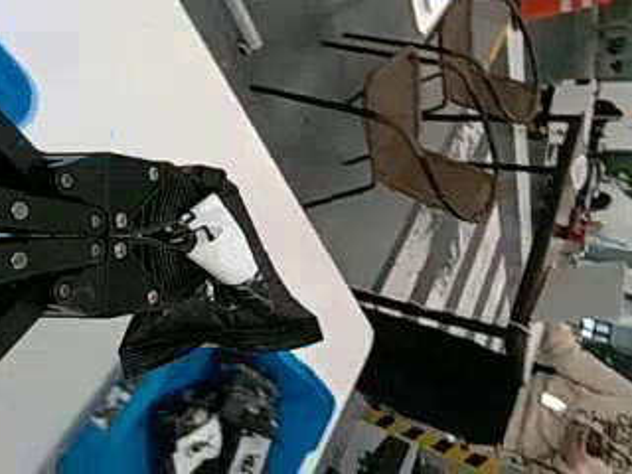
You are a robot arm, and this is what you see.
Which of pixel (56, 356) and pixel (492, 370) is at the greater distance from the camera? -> pixel (492, 370)
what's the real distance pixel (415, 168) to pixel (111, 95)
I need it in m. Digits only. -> 1.36
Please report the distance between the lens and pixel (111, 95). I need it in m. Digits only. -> 0.38
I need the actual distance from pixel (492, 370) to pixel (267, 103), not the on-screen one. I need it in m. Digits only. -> 1.36
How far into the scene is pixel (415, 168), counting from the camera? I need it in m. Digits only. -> 1.61
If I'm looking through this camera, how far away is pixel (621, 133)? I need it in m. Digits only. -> 7.85
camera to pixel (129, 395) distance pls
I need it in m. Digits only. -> 0.41
